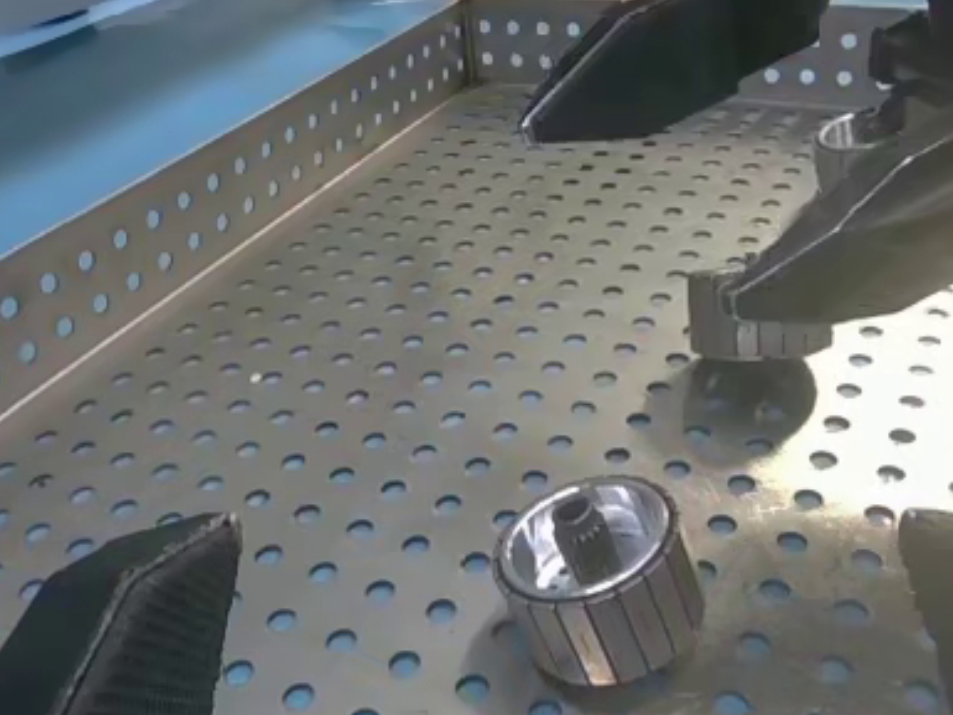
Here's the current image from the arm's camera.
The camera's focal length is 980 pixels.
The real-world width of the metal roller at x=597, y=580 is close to 3 centimeters.
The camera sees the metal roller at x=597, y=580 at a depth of 18 centimeters.
